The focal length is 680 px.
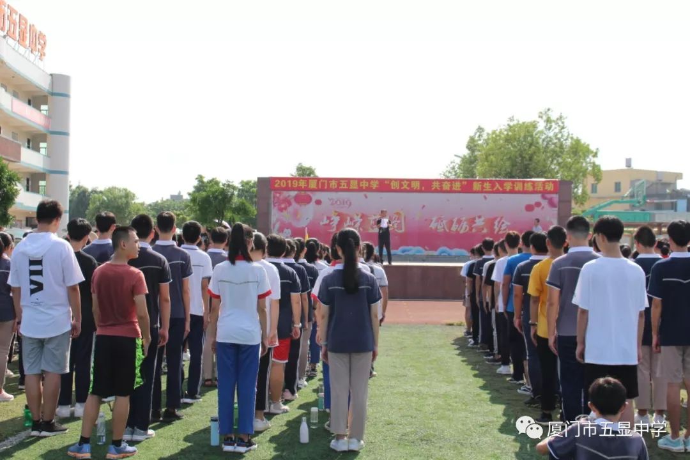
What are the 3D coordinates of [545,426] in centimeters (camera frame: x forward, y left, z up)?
(700, -207, -202)

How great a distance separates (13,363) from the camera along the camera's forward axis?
1061cm

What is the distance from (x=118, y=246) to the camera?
547cm

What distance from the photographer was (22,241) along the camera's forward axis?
6.13 meters

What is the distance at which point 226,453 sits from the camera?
5.83 meters

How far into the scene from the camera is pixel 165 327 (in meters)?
6.12

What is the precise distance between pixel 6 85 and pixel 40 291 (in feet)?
133

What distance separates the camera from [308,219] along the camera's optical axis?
95.6ft

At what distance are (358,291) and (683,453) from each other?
3205 millimetres

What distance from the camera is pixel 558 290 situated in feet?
19.5

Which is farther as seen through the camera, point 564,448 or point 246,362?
point 246,362

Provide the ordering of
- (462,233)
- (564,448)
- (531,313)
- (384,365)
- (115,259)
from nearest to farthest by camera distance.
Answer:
1. (564,448)
2. (115,259)
3. (531,313)
4. (384,365)
5. (462,233)

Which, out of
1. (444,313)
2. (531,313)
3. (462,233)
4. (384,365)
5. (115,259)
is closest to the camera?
(115,259)

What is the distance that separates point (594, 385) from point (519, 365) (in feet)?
18.9

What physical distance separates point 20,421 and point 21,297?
4.95ft

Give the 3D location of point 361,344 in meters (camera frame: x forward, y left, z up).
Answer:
(5.75, -0.14, -0.97)

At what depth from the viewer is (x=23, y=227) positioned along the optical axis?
42.4 meters

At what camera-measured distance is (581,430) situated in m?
3.56

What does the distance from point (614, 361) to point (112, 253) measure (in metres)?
4.90

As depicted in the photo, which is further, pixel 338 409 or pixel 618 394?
pixel 338 409

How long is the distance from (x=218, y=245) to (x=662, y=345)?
16.1 ft

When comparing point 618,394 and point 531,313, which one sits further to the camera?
point 531,313

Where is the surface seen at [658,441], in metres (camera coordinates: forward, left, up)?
(6.18, -2.84, -1.92)
